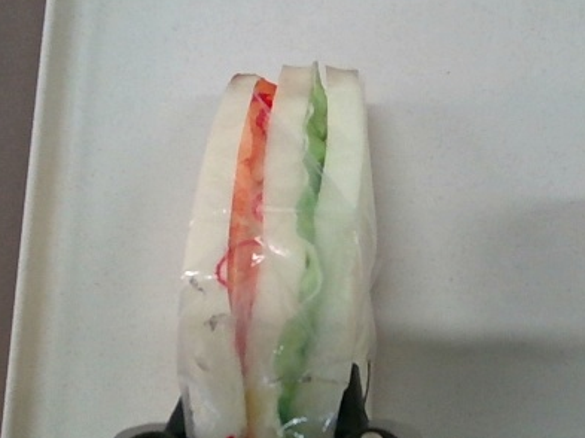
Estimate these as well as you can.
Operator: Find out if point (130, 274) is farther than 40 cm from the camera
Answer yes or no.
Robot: no
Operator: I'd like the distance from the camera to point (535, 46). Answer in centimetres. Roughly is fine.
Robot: It's about 21 cm away.
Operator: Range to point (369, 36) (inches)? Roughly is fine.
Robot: Roughly 9 in.
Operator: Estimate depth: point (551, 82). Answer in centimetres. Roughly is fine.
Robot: Around 21 cm.
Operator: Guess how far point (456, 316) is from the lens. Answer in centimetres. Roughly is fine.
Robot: Point (456, 316) sits about 21 cm away.
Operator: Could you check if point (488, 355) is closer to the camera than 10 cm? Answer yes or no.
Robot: no
